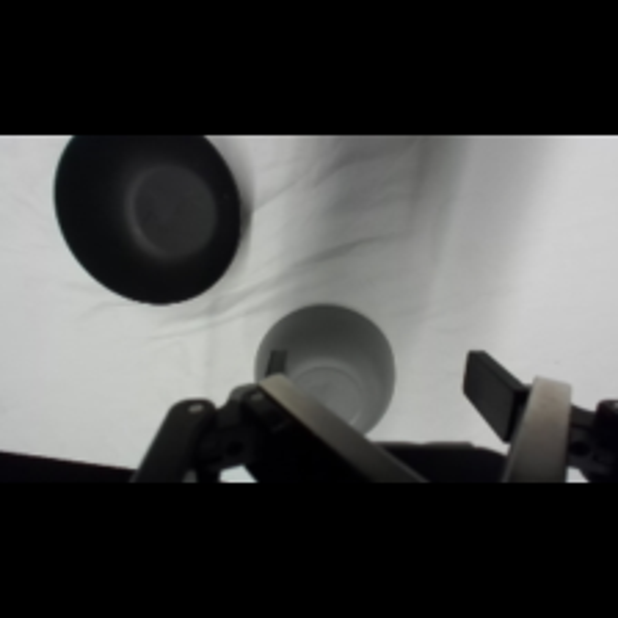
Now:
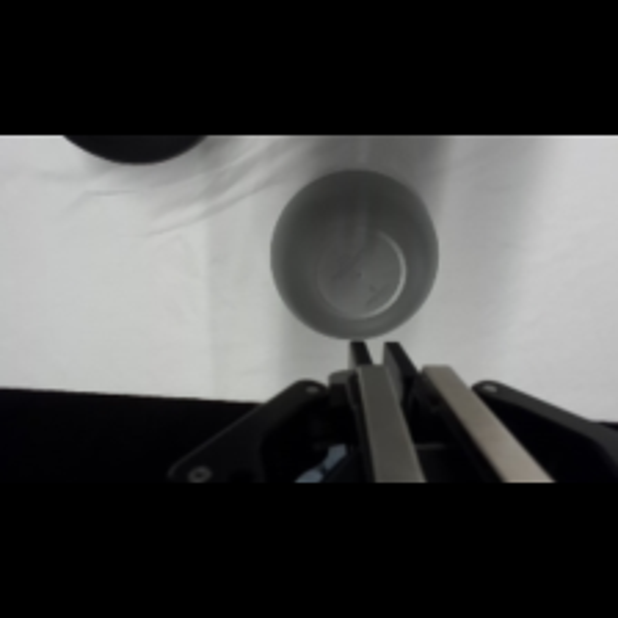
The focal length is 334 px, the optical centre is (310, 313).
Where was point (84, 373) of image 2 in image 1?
[77, 445]
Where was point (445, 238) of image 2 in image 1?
[402, 365]
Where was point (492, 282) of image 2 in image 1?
[440, 403]
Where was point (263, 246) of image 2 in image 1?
[249, 357]
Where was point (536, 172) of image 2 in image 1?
[477, 323]
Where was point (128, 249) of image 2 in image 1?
[133, 348]
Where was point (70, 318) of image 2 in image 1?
[72, 398]
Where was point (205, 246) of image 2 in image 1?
[199, 352]
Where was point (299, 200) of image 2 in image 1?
[282, 325]
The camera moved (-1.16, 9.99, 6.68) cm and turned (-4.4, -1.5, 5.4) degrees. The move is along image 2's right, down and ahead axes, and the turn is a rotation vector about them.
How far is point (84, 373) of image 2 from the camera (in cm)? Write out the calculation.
In image 1: (77, 445)
Lens distortion: small
Without the rotation = (77, 445) rotated by (4.4, 1.5, -5.4) degrees = (108, 434)
Shift in y = 434 − 373 = 61 px
Pixels from centre = 434 − 313 = 121 px
Depth = (focal length × move down − pixels from centre × move ahead) ÷ shift = (334 × 9.99 − 121 × 6.68) ÷ 61 = (3336.66 − 808.28) ÷ 61 = 2528.38 ÷ 61 = 41.4 cm
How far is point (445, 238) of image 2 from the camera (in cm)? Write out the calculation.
In image 1: (402, 365)
Lens distortion: small
Without the rotation = (402, 365) rotated by (4.4, 1.5, -5.4) degrees = (414, 330)
Shift in y = 330 − 238 = 92 px
Pixels from centre = 330 − 313 = 17 px
Depth = (focal length × move down − pixels from centre × move ahead) ÷ shift = (334 × 9.99 − 17 × 6.68) ÷ 92 = (3336.66 − 113.56) ÷ 92 = 3223.1 ÷ 92 = 35.0 cm
